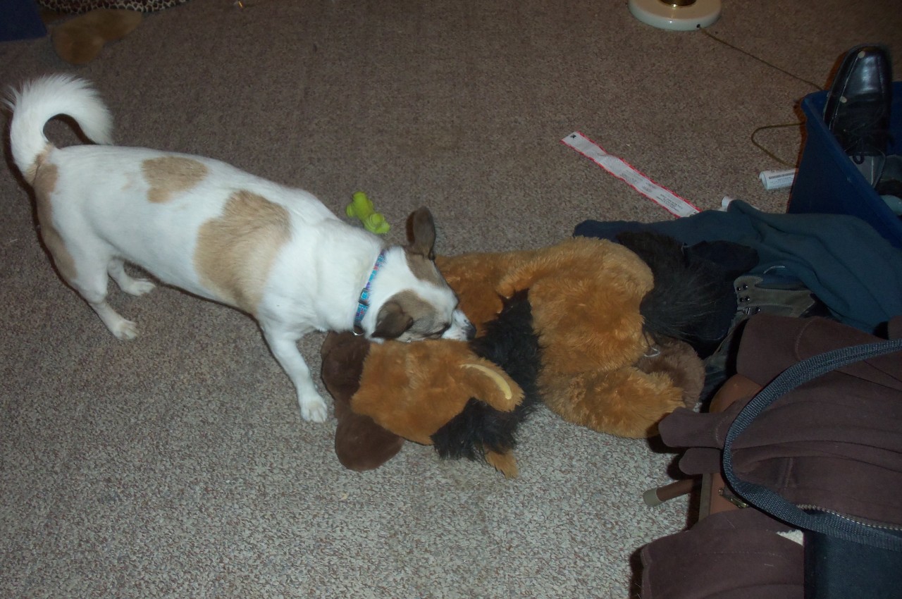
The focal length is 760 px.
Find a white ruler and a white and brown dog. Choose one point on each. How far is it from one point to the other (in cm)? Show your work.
White ruler: at (630, 175), depth ≈ 140.1 cm
White and brown dog: at (220, 237), depth ≈ 98.4 cm
Difference across the image ≈ 64.5 cm
Depth difference = 140.1 − 98.4 = 41.7 cm
Distance = √(difference across the image² + depth difference²) = √(64.5² + 41.7²) = 76.8 cm
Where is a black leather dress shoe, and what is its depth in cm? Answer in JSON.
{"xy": [862, 107], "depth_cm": 120.0}
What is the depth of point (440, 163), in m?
1.429
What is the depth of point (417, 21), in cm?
176.0
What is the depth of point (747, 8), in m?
1.773
